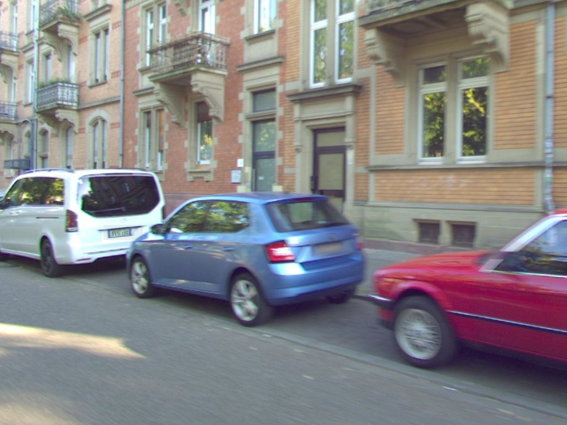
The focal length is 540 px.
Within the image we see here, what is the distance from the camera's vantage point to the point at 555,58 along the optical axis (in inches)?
339

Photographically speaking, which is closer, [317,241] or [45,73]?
[317,241]

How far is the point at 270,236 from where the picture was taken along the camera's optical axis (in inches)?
232

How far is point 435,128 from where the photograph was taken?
40.7 feet

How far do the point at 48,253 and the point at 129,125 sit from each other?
1144 cm

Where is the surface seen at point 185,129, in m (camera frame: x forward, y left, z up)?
(17.82, 3.10, 2.60)

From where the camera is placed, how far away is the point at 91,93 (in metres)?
23.5

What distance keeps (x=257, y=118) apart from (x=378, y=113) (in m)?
4.50

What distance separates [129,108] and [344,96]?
36.2 feet

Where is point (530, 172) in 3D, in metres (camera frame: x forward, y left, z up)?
(8.90, -4.31, 0.66)

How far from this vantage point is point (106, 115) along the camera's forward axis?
885 inches

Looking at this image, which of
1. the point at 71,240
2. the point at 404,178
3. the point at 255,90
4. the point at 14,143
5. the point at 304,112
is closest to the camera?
the point at 71,240

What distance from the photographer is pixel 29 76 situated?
30.0 meters

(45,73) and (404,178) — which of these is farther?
(45,73)

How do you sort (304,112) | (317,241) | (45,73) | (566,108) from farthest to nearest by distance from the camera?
(45,73)
(304,112)
(566,108)
(317,241)

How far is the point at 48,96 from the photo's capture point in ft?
81.1

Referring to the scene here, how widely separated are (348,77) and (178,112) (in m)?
7.15

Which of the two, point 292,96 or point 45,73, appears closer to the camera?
point 292,96

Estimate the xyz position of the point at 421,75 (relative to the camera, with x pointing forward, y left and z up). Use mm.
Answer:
(10925, -2888, 2803)

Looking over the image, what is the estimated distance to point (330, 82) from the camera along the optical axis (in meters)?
12.9

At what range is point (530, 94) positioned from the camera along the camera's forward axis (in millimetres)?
8852

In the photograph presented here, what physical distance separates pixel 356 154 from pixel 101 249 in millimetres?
5615

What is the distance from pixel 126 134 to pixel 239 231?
52.2ft
